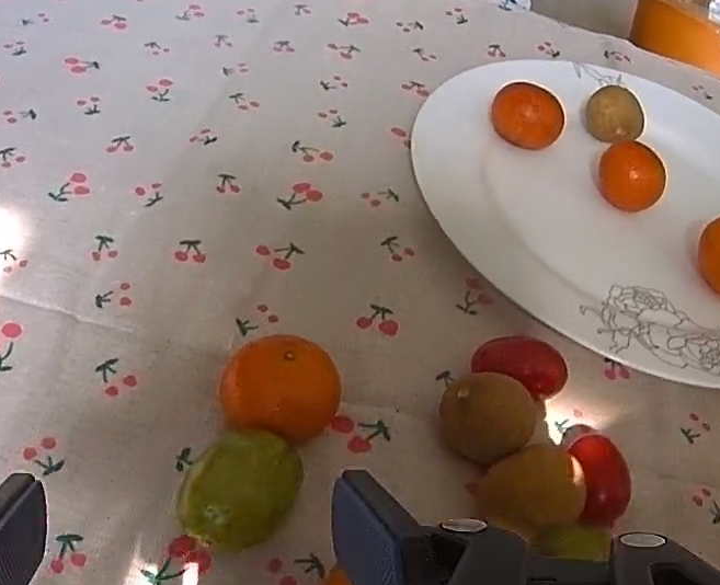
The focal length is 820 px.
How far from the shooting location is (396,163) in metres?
0.336

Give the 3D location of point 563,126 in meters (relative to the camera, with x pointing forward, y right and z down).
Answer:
(0.351, 0.092, -0.072)

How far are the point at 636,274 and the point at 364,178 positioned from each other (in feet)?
0.377

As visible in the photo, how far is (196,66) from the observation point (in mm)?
368

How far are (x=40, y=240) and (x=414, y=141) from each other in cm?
15.2

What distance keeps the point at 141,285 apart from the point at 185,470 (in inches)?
2.79

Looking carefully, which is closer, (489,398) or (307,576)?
(307,576)

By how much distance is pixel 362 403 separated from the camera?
24.9 centimetres

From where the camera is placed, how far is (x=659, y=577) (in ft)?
0.297

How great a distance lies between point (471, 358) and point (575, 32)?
26.9cm

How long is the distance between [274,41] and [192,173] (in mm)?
120

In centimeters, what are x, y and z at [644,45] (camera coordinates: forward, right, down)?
(85.0, 32.6, -26.9)

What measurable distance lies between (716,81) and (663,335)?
25.6cm

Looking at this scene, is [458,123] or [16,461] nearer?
[16,461]

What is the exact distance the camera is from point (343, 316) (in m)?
0.273

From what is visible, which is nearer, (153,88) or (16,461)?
(16,461)

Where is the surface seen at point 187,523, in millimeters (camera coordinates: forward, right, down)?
(194, -41, 57)

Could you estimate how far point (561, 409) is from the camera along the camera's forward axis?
261 millimetres

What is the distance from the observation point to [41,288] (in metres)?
0.253

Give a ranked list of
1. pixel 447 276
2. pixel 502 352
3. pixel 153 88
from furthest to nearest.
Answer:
1. pixel 153 88
2. pixel 447 276
3. pixel 502 352

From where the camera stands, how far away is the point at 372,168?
333mm

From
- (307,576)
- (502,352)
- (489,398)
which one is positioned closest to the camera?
(307,576)

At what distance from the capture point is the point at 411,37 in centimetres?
42.4
